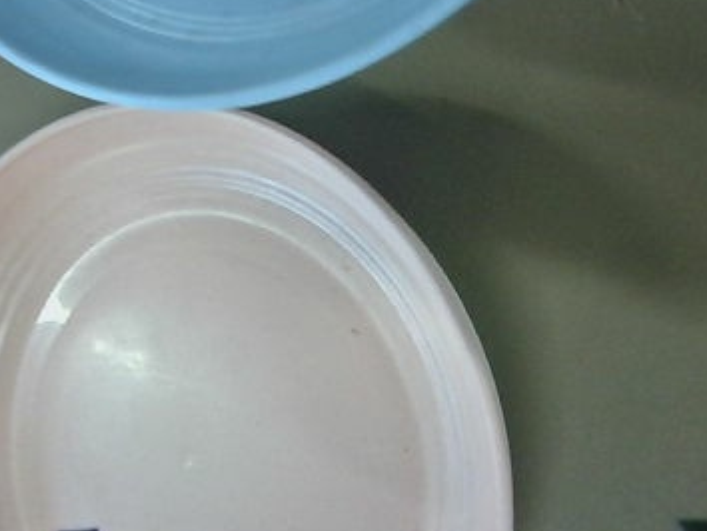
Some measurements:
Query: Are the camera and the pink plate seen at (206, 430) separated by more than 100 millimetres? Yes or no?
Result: yes
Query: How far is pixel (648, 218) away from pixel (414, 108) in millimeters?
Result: 74 millimetres
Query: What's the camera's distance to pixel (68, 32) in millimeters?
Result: 235 millimetres
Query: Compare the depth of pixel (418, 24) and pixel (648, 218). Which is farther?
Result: pixel (648, 218)
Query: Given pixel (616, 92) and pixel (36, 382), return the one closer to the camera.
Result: pixel (616, 92)
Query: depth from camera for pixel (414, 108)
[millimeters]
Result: 275 millimetres
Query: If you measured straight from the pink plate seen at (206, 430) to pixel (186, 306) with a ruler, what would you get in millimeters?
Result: 39 millimetres
